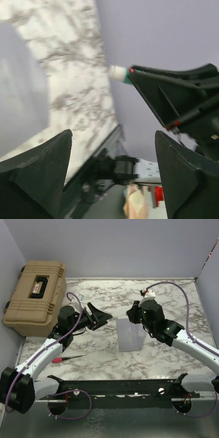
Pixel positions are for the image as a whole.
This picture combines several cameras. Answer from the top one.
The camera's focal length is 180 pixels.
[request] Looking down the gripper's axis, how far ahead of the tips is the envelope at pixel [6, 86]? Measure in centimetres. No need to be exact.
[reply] 16cm
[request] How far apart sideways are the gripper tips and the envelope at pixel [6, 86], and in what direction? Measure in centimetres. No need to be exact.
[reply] left by 20cm
